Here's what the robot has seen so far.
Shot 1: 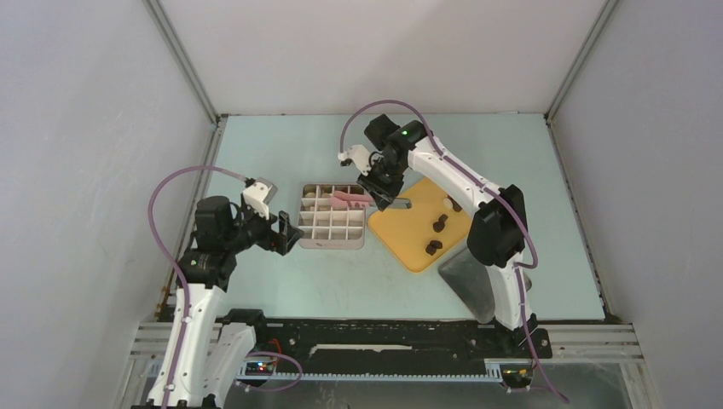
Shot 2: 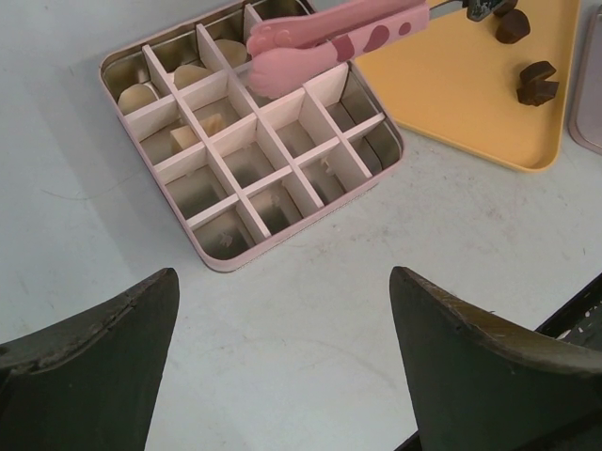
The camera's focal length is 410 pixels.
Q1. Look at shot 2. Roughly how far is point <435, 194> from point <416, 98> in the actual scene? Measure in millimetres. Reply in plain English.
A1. 99 millimeters or so.

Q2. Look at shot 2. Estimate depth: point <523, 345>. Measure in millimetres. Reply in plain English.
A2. 77 millimeters, roughly.

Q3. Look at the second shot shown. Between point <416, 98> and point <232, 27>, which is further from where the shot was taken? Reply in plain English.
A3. I'd go with point <416, 98>.

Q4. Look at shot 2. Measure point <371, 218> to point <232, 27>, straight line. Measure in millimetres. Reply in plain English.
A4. About 205 millimeters, straight-line.

